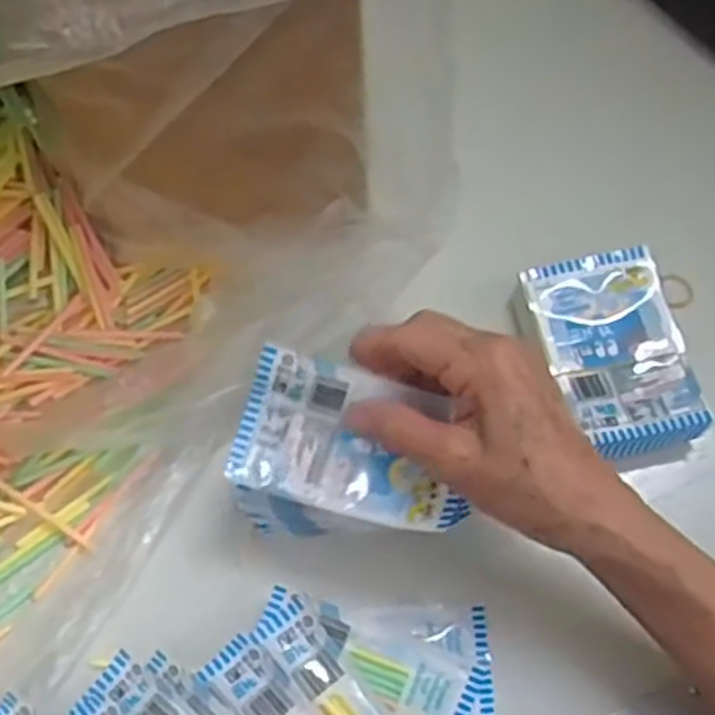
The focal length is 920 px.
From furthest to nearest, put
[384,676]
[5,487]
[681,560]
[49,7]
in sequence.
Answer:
[5,487]
[384,676]
[681,560]
[49,7]

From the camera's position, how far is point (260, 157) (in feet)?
1.38

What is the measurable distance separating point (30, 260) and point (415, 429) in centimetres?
23.8

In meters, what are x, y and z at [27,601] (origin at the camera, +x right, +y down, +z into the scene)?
(-0.159, 0.118, 0.437)

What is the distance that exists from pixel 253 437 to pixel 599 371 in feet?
0.59

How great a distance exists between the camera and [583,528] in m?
0.35

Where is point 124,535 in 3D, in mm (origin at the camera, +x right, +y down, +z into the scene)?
(-114, 88, 447)

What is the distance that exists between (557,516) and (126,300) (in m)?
0.26

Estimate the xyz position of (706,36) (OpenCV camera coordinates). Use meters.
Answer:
(0.218, -0.198, 0.594)

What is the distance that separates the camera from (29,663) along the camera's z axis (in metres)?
0.41

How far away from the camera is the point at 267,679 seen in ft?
1.32

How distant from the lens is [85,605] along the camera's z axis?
0.42 m

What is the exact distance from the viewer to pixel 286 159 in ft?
1.36

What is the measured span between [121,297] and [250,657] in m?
0.20

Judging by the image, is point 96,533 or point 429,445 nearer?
point 429,445

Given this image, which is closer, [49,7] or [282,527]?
[49,7]

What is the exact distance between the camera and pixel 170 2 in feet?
1.00

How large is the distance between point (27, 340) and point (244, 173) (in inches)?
5.98

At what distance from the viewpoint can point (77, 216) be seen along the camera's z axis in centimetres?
49.5

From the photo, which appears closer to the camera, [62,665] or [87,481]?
[62,665]

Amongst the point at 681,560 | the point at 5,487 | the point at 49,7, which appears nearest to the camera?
the point at 49,7

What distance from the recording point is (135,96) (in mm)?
390

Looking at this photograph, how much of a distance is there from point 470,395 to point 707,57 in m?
0.35
